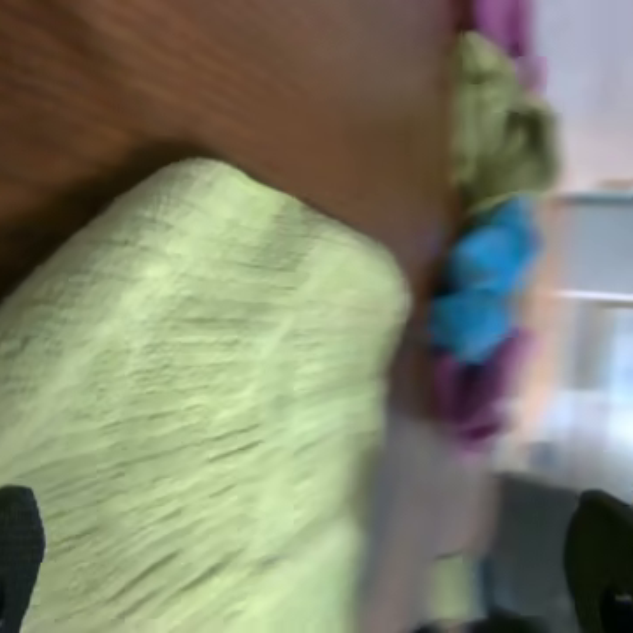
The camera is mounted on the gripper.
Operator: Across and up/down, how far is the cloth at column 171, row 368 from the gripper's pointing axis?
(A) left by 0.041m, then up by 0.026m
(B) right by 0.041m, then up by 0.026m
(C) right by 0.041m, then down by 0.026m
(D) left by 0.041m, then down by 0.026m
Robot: (D)
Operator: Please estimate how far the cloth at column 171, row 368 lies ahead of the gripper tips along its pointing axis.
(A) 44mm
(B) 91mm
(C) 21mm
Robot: (B)
